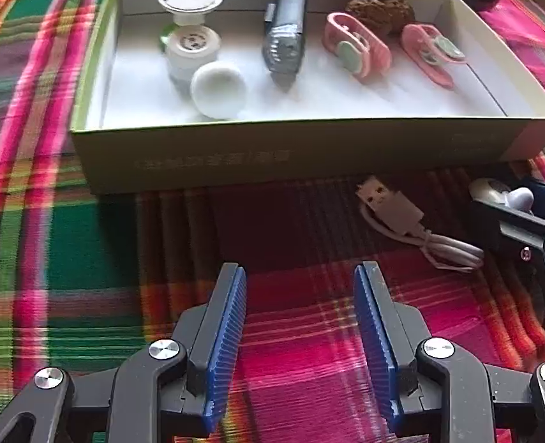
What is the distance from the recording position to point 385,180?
17.3cm

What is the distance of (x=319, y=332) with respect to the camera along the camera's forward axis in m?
0.135

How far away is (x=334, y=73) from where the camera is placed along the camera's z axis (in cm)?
21.0

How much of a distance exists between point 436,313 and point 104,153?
13.7cm

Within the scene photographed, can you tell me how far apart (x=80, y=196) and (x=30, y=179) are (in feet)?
0.090

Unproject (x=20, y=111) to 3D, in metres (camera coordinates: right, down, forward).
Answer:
(-0.132, -0.052, 0.167)

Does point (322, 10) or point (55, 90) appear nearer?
point (55, 90)

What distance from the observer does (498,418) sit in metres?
0.065

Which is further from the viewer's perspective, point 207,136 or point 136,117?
point 136,117

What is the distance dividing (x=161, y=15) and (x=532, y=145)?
0.783 ft

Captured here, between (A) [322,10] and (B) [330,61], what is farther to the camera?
(A) [322,10]

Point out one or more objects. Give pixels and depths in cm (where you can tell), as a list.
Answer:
- gadget [517, 196]: 14.7 cm
- box [300, 154]: 15.0 cm
- black flashlight [285, 33]: 18.0 cm
- white USB cable [402, 225]

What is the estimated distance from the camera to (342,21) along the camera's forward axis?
8.58 inches

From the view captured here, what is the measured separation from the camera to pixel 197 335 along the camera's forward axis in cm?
8.8

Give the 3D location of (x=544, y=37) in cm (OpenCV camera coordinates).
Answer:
(29.5, -19.2, 31.7)

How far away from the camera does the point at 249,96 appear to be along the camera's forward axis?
189 millimetres

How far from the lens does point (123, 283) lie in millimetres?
134
